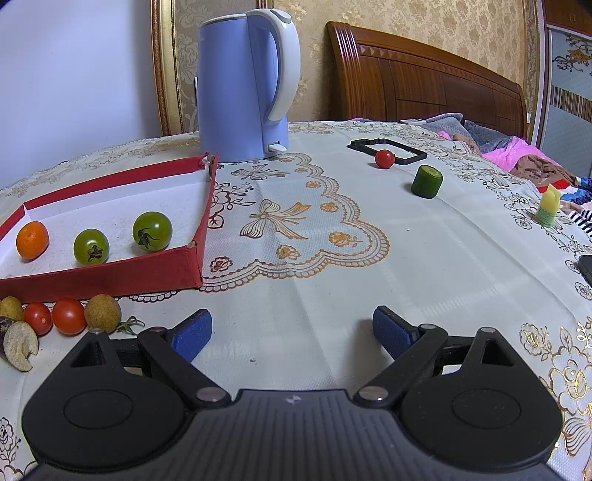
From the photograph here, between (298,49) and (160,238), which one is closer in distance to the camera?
(160,238)

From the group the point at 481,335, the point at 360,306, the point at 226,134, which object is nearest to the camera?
the point at 481,335

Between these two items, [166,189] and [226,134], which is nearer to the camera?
[166,189]

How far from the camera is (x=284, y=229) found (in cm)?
23.6

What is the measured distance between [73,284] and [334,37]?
1.066m

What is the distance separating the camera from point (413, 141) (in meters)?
0.487

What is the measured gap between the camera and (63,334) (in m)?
0.137

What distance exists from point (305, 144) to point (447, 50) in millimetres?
1306

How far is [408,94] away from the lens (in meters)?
0.974

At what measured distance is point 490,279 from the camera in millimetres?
176

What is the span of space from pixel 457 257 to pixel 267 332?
0.162 metres

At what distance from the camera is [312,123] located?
593 mm

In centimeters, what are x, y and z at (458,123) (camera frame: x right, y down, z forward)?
(75.9, -56.8, 101.5)

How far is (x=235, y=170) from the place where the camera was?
0.355 m

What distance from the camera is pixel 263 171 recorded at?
345 millimetres

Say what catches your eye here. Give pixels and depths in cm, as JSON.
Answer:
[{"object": "patterned tablecloth", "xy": [333, 259], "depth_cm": 20.3}, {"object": "blue kettle", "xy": [241, 85], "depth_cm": 32.6}]

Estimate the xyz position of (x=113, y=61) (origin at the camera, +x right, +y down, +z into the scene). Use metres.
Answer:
(-0.609, -0.630, 0.628)

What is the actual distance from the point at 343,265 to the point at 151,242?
0.147 m
